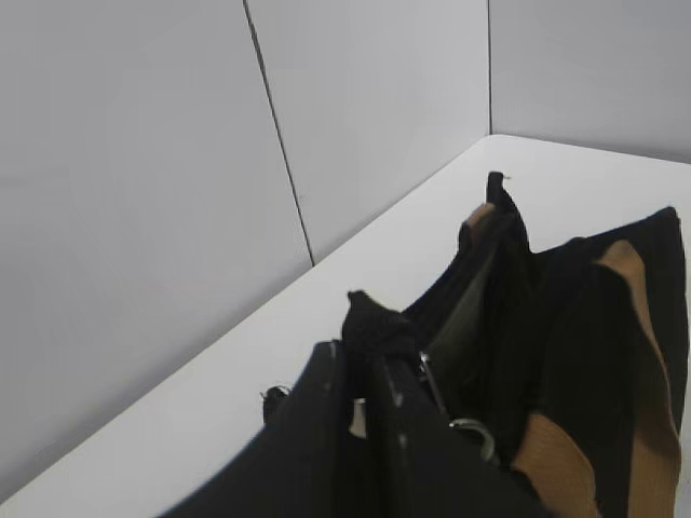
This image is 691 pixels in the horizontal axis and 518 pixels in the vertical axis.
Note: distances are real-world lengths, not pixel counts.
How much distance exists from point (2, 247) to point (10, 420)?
0.145 m

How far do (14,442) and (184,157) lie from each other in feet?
0.908

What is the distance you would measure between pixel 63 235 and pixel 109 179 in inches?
2.26

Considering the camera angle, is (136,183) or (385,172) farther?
(385,172)

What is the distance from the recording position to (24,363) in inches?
16.83

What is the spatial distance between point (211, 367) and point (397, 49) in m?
0.432

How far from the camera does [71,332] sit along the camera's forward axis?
0.451 metres

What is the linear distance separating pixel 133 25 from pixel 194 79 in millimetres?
65

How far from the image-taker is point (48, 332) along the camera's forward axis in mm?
436

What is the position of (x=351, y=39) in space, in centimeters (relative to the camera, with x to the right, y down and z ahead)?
(0.3, -22.9, 59.6)

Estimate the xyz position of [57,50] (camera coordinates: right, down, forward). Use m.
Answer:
(-0.211, -0.141, 0.388)

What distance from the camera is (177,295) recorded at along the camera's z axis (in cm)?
52.0

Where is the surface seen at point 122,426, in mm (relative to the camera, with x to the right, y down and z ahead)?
(-197, 159, 465)

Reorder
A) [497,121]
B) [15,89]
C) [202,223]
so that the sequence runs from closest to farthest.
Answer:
[15,89] → [202,223] → [497,121]

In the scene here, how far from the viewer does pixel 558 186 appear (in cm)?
66.6

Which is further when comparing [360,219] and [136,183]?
[360,219]

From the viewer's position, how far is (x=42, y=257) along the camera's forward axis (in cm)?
41.8

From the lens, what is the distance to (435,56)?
0.713m

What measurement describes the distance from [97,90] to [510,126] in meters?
0.624

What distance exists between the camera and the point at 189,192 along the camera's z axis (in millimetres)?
498

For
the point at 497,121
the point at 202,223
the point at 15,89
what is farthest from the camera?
the point at 497,121

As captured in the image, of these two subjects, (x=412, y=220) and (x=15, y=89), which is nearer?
(x=15, y=89)

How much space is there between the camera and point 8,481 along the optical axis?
444mm
